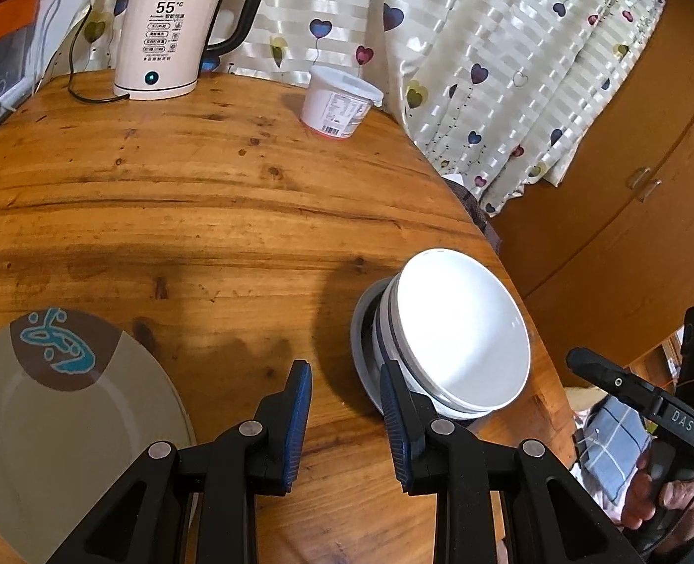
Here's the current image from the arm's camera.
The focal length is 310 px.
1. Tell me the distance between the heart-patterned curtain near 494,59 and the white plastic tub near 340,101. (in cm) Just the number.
61.0
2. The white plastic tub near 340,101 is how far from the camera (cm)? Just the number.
37.1
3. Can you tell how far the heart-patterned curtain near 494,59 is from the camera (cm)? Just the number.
60.8
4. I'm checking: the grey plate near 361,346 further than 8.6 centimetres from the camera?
yes
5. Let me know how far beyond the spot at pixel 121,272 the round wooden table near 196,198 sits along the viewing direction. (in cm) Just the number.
7.0
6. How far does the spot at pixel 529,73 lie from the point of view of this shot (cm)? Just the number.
61.0
